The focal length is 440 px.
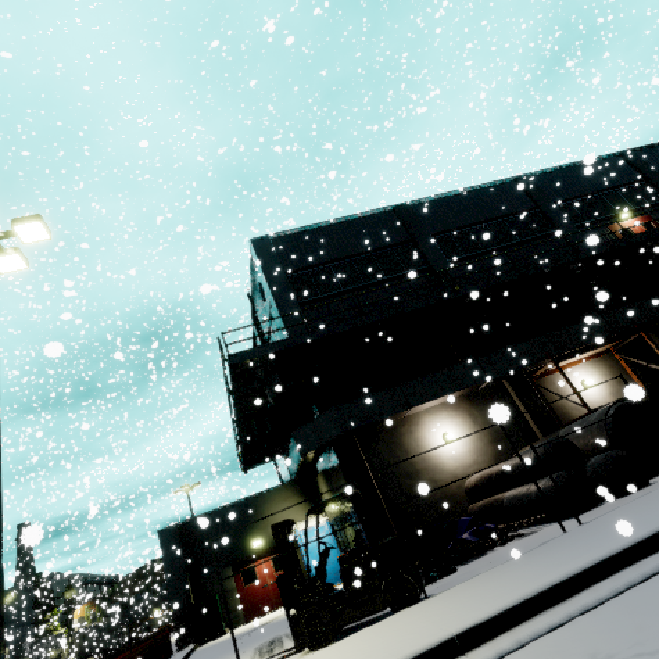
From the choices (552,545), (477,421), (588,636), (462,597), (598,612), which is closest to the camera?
(588,636)

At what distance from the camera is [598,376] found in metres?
20.7

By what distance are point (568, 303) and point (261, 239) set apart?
597 inches

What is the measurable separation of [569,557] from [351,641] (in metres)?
3.36

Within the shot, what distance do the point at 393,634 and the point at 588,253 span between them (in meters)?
18.2

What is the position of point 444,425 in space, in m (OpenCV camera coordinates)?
(4.50, 3.71, 18.60)

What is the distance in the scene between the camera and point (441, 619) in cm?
614

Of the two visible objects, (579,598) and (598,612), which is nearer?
(598,612)

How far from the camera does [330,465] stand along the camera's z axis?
19527 millimetres

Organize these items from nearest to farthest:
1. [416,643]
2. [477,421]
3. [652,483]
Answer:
[416,643] → [652,483] → [477,421]

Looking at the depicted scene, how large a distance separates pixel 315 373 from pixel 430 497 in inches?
244

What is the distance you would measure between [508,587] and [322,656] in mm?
2839

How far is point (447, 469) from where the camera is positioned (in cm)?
1779

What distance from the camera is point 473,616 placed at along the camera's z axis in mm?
5494

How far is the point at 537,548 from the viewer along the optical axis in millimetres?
8398

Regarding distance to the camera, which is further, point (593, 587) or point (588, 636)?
point (593, 587)

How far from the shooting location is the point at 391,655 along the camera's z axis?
525cm

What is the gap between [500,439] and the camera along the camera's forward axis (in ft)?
61.2

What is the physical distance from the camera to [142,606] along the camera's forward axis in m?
70.6

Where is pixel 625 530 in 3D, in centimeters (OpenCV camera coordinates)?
(357, 242, 600)

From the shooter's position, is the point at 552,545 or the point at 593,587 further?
the point at 552,545

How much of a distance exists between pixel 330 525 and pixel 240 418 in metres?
7.84

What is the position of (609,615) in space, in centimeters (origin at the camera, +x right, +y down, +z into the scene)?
(272, 277, 488)
